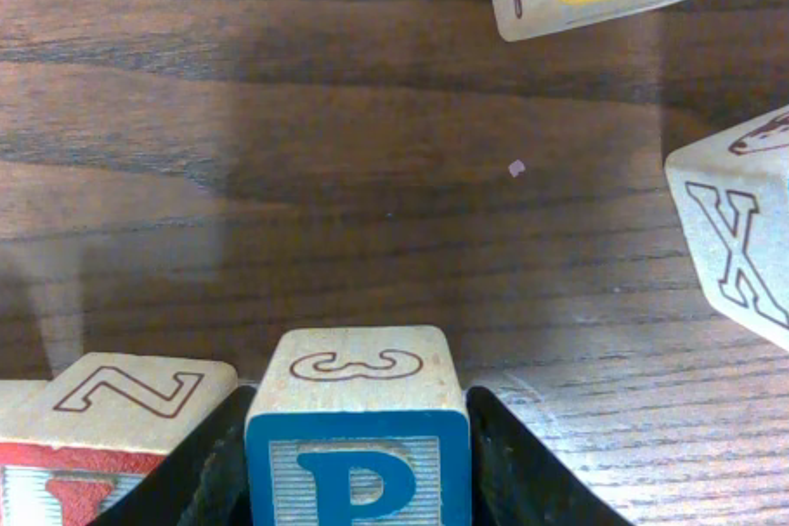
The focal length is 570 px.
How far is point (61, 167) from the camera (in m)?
0.100
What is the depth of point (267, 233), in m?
0.100
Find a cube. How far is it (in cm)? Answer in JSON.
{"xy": [356, 420], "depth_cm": 7.2}
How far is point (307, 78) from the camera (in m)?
0.096
